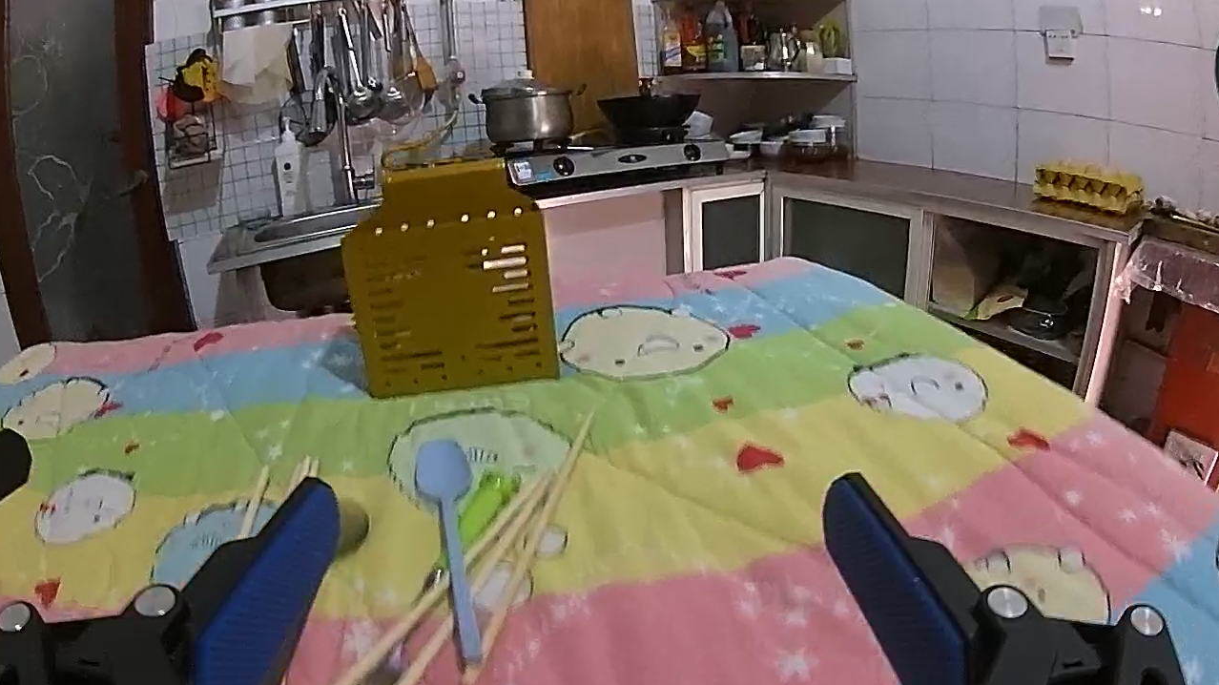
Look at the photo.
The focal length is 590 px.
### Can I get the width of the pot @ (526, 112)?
approximately 22.8 cm

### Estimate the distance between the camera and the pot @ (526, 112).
approximately 147.9 cm

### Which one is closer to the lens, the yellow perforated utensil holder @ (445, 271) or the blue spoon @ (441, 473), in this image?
the blue spoon

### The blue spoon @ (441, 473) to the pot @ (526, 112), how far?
approximately 130.7 cm

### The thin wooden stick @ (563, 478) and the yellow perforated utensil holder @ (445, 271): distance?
approximately 17.9 cm

